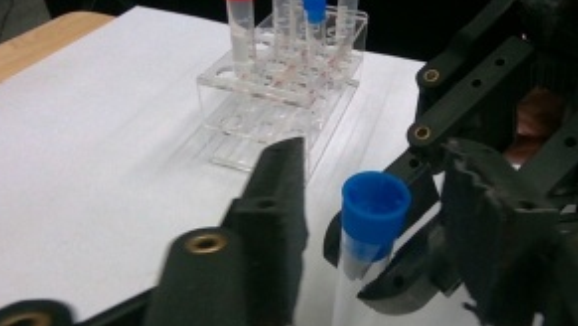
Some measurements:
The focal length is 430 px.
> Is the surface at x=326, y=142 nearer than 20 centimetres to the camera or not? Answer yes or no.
No
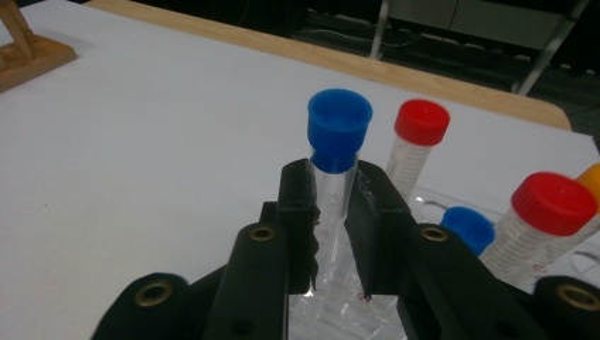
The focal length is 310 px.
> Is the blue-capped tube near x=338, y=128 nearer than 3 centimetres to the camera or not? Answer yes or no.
No
